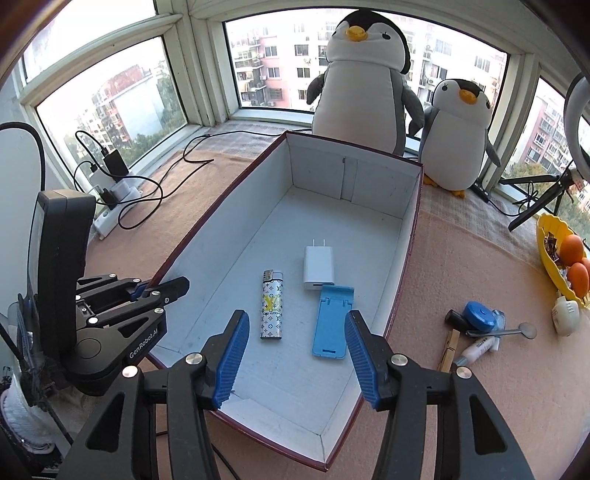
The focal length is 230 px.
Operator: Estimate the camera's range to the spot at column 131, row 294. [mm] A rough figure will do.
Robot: 152 mm
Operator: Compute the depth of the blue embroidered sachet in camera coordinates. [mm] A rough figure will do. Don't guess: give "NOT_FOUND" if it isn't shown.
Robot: NOT_FOUND
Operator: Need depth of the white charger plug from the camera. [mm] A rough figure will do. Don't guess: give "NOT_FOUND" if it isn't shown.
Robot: 253 mm
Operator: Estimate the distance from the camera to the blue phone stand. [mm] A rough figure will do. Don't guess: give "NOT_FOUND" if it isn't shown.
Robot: 236 mm
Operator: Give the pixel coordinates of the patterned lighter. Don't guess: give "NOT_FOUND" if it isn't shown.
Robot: column 271, row 304
